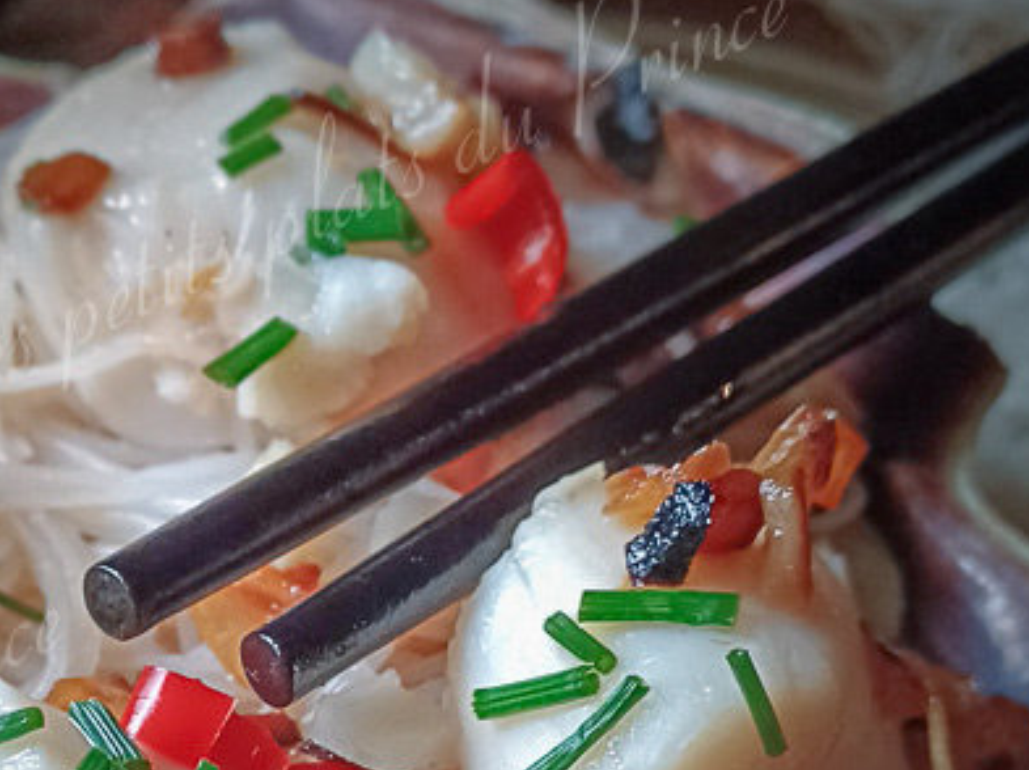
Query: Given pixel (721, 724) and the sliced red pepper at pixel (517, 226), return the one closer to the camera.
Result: Pixel (721, 724).
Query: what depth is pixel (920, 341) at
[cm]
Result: Around 19.7 centimeters.
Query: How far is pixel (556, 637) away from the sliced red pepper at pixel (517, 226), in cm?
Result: Around 5.0 centimeters.
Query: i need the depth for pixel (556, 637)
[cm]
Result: Around 15.7 centimeters.
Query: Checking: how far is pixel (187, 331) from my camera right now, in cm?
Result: Around 19.1 centimeters.
